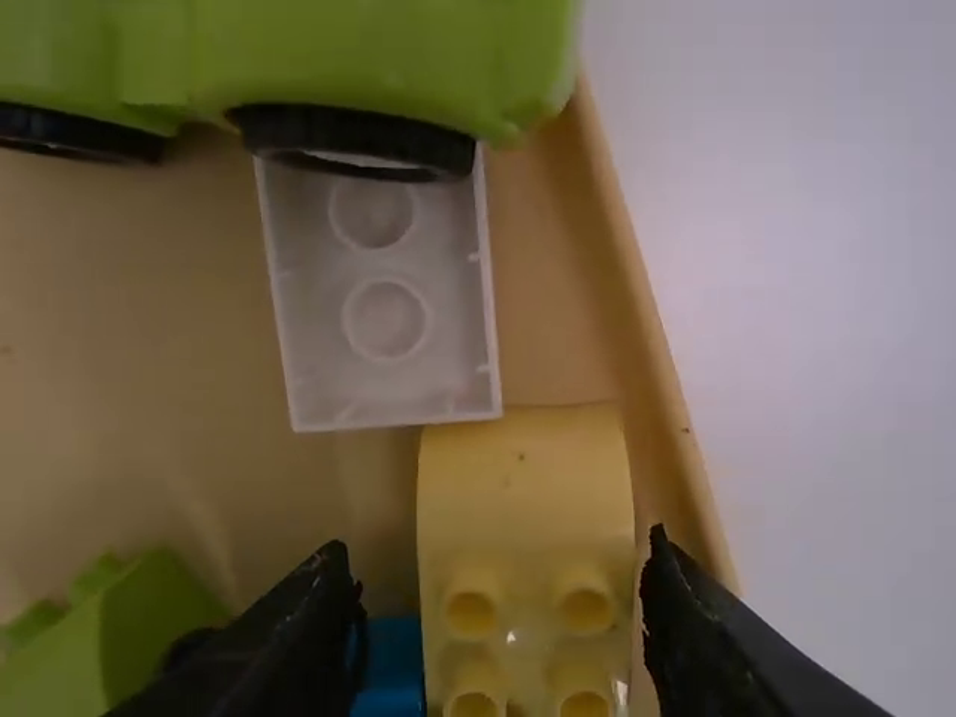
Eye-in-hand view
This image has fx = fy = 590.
Question: What's the distance between the gripper's fingertips and the wooden tray at (653, 359) (inches)? Return JSON.
Answer: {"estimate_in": 1.8}

